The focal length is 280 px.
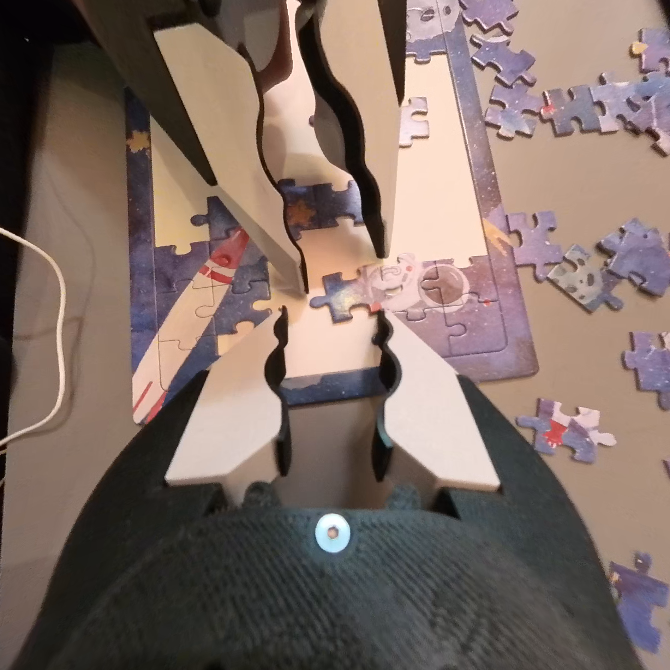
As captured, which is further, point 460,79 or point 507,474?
point 460,79

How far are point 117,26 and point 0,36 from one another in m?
0.164

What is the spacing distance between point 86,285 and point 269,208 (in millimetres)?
123

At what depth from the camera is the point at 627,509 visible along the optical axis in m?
0.145

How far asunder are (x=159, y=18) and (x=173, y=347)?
0.127m

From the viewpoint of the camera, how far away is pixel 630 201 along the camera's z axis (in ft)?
0.560

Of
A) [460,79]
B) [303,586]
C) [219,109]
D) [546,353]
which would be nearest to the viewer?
[303,586]

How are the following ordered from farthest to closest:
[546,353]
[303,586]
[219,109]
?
[546,353]
[219,109]
[303,586]

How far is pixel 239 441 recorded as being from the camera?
7.0 cm

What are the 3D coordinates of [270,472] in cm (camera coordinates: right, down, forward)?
(-1.6, 3.5, 7.2)

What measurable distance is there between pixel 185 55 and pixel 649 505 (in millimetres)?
274

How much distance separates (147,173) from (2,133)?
7.0cm

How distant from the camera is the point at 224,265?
0.161 metres

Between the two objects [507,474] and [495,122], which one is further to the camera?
[495,122]

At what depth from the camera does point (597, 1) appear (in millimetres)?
191

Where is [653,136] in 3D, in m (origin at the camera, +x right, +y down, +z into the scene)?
(0.196, -0.122, 0.177)

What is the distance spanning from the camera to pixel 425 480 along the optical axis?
0.212ft

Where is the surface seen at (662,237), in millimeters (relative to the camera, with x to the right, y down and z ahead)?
(189, -56, 165)

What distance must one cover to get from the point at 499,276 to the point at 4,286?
0.275 metres

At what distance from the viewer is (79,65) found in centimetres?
17.9

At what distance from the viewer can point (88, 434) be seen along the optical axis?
0.148 meters

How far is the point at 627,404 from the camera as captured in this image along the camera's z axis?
0.153 meters

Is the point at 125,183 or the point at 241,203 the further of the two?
the point at 125,183
